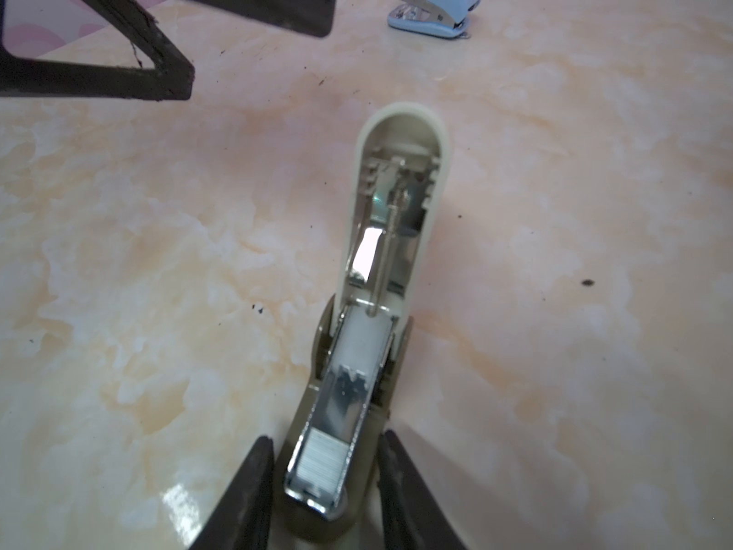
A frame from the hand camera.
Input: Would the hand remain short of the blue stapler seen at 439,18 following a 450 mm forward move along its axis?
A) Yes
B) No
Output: B
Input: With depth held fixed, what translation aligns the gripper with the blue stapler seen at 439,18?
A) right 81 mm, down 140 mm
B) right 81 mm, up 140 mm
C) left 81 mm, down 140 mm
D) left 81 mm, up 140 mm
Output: B
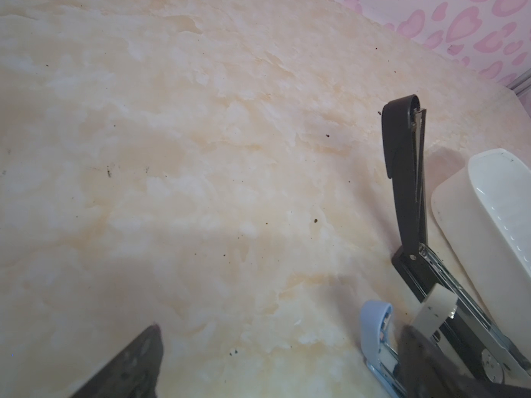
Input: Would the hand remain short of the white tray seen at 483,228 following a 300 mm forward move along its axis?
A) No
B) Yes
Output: A
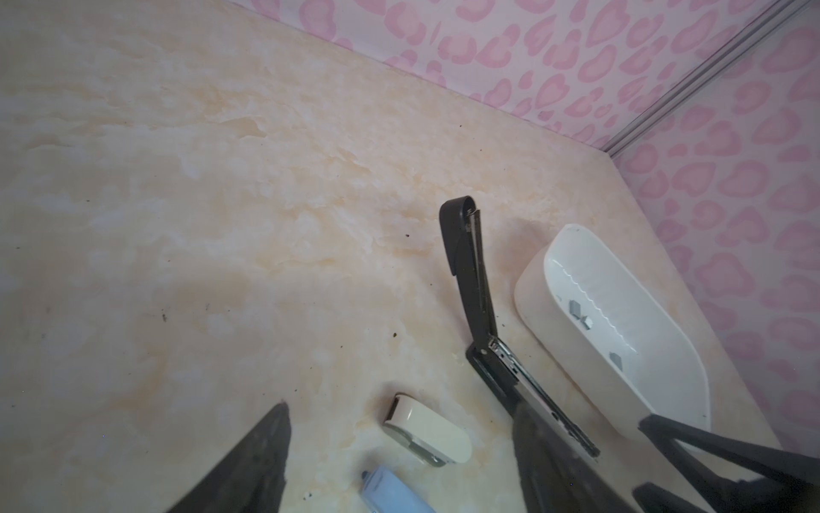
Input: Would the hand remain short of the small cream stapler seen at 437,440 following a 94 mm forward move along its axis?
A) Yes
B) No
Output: B
